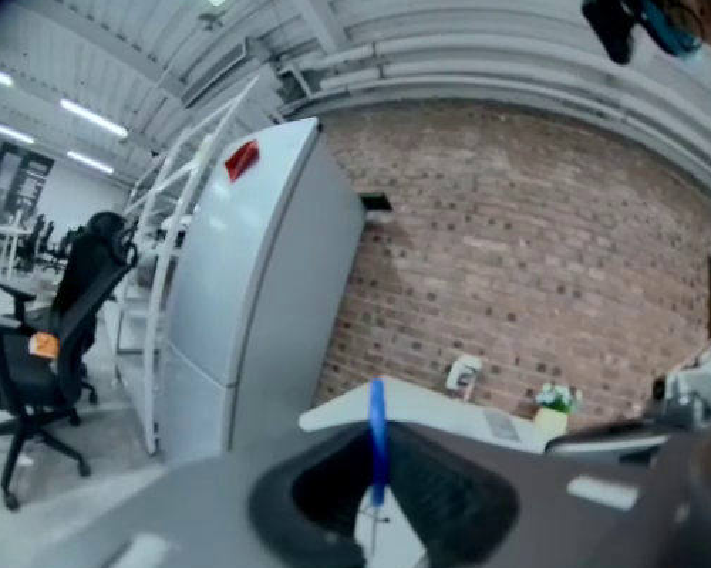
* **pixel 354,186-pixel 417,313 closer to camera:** pixel 417,313
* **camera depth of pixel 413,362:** 0.863 m
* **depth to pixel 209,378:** 0.529 m
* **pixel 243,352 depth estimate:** 0.555 m
